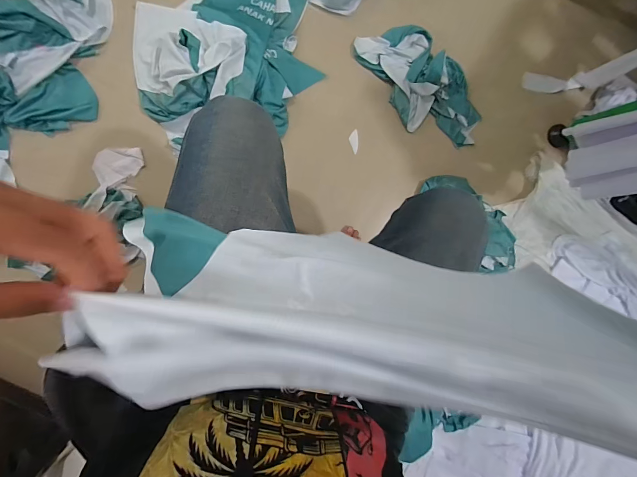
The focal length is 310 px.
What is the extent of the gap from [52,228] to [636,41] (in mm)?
1920

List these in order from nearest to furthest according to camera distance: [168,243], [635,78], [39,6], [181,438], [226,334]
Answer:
1. [226,334]
2. [181,438]
3. [168,243]
4. [39,6]
5. [635,78]

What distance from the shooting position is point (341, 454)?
0.933 ft

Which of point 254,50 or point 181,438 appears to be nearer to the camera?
point 181,438

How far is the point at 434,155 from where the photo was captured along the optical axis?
1020 millimetres

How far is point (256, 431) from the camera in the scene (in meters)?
0.297

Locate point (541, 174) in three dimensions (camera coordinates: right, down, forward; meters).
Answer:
(0.765, -0.218, 1.077)

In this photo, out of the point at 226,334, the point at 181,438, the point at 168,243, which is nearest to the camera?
the point at 226,334

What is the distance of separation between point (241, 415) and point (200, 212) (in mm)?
239

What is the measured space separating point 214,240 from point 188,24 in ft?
2.491

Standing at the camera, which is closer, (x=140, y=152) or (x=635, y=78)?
(x=140, y=152)

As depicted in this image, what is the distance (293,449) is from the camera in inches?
11.21

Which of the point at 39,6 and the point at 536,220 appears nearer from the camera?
the point at 39,6

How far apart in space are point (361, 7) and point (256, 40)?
353 mm

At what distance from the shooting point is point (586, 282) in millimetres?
1108

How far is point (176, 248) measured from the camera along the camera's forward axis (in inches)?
15.53

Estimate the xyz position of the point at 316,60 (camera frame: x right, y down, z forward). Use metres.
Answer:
(-0.007, -0.540, 0.954)

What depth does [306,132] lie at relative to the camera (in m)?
0.986

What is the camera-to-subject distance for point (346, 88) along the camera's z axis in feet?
3.159

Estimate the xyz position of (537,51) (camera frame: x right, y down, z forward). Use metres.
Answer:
(0.760, -0.647, 1.090)

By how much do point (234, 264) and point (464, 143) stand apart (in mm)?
920

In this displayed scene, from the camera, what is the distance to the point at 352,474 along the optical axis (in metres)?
0.293

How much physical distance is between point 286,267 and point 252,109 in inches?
9.58
